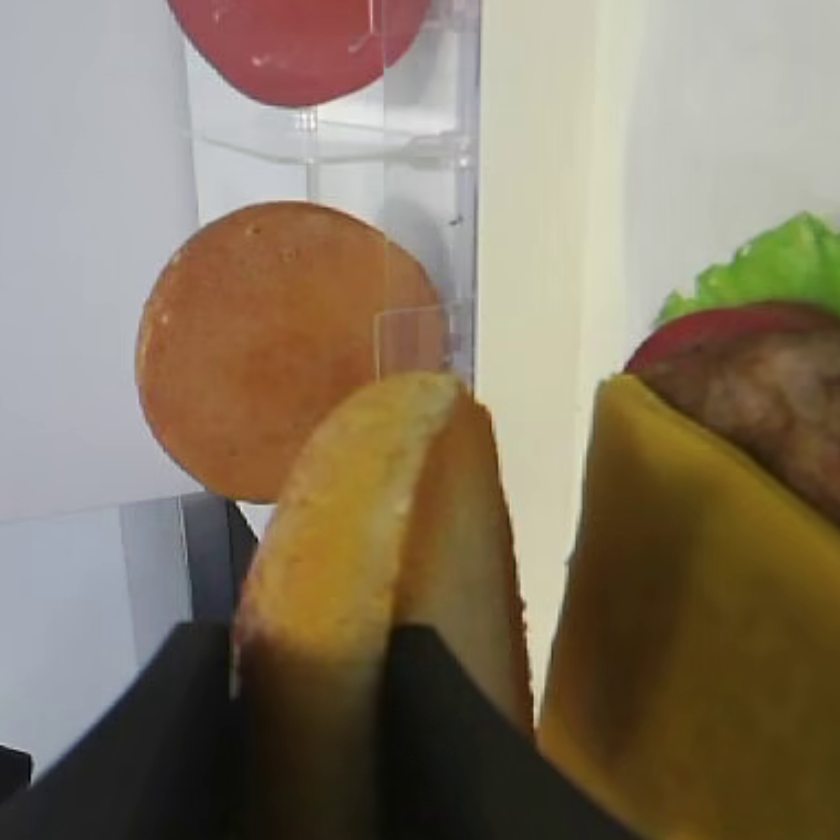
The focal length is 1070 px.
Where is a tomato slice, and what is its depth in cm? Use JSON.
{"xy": [770, 316], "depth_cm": 15.8}
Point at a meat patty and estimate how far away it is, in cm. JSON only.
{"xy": [838, 413], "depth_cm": 13.2}
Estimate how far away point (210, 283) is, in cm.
31.7
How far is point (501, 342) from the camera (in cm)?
26.8
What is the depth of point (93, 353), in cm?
78.0
